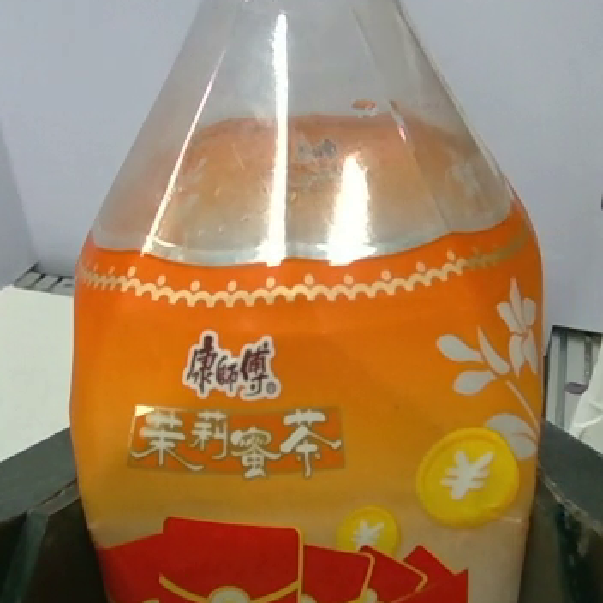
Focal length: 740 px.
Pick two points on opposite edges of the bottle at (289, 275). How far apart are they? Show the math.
Physical size ~ 5.8 cm
Opposite edges: (77, 275), (540, 275)
Size in the image = 540 - 77 = 463 px
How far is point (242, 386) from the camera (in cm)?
8.0
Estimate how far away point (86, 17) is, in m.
0.87
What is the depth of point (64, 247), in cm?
106.8
